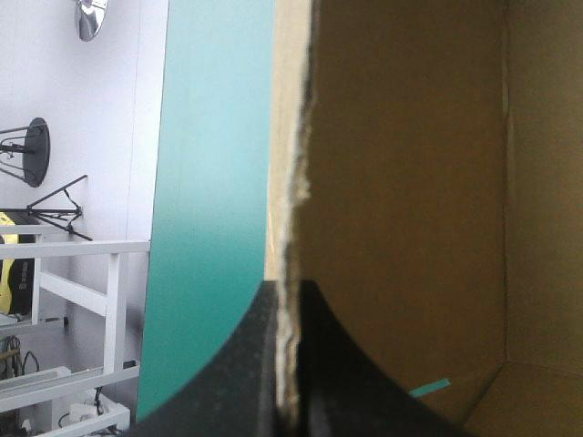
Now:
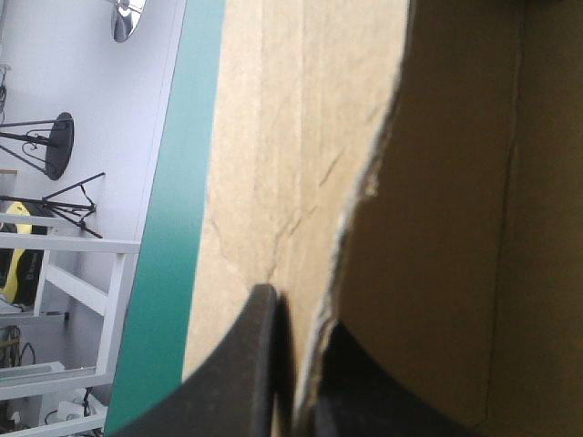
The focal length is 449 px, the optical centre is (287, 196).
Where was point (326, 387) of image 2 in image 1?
on the gripper
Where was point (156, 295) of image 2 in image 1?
[182, 283]
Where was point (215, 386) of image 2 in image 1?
on the gripper
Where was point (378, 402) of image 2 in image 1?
on the gripper
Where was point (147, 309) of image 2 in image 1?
[174, 297]
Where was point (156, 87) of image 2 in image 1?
[130, 84]
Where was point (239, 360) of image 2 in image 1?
on the gripper
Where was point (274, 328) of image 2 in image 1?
on the gripper
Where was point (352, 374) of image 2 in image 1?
on the gripper
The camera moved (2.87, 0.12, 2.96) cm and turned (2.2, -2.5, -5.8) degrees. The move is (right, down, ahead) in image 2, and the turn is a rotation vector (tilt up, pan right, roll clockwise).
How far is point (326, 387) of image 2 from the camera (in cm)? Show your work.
Match in image 1: it moves with the camera, so can't triangulate
Estimated depth ≈ 7.1 cm
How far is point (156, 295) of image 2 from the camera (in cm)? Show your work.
Match in image 1: (182, 283)
Lens distortion: small
Corrected for the turn = (182, 283) rotated by (-2.2, 2.5, 5.8) degrees = (193, 290)
Disparity in x = 193 − 156 = 37 px
Pixels from centre = 193 − 287 = -94 px
Depth = (focal length × move right − pixels from centre × move ahead) ÷ disparity = (449 × 2.87 − (-94) × 2.96) ÷ 37 = (1288.63 − (-278.24)) ÷ 37 = 1566.87 ÷ 37 = 42.3 cm
